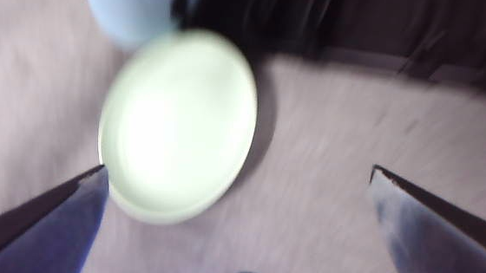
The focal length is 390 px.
**Question:** By how much, and which way, is the green plate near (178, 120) off to the side of the gripper?
**Answer:** 7.0 cm to the left

**Question:** I want to know how far the green plate is from the camera.
**Answer:** about 44.5 cm

